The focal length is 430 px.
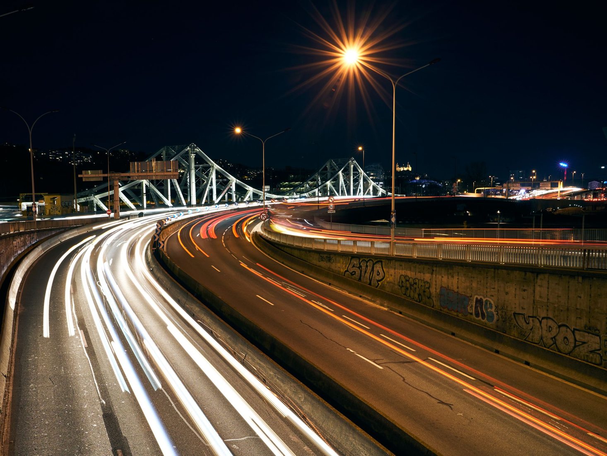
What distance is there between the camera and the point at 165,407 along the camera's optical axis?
1025cm

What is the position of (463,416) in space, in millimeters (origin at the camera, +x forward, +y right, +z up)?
(10195, 3789, -4444)

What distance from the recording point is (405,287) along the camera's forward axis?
2091cm

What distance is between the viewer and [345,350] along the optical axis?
14.5 metres

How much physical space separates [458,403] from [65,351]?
1186cm

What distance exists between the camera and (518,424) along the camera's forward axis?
391 inches

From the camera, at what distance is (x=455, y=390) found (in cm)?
1164

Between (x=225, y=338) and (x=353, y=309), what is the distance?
24.4 ft

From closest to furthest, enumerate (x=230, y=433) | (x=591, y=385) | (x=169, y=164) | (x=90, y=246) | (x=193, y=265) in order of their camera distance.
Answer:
(x=230, y=433) → (x=591, y=385) → (x=193, y=265) → (x=90, y=246) → (x=169, y=164)

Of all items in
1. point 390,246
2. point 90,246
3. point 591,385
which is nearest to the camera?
point 591,385

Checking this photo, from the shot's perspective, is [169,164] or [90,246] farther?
[169,164]

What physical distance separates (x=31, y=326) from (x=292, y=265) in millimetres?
15920

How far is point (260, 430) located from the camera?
9320 millimetres

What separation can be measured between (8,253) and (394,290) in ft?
69.3

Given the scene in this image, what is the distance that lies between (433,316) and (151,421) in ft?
38.6

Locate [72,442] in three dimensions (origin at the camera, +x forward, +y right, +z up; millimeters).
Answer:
(8844, -4728, -4397)

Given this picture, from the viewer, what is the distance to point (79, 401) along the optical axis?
10578mm

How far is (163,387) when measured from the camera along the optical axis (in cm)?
1128

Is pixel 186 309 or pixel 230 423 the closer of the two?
pixel 230 423

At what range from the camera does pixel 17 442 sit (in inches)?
346

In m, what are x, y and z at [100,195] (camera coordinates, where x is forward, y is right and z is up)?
(79.06, -37.19, 6.03)

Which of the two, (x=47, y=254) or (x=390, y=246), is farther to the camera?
(x=47, y=254)

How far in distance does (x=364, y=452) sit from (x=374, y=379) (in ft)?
14.9
